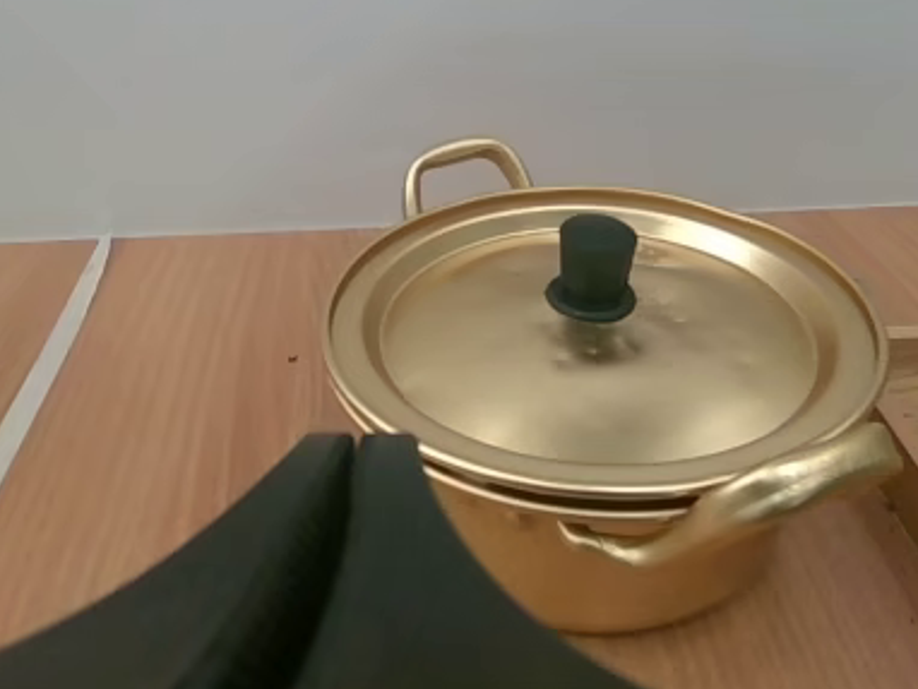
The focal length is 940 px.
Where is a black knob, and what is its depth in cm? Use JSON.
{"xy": [589, 291], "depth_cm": 28.4}
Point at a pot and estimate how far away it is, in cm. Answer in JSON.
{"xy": [630, 378], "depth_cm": 26.1}
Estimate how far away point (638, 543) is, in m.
0.228
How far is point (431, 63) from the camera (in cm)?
46.3
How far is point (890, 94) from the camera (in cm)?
48.5
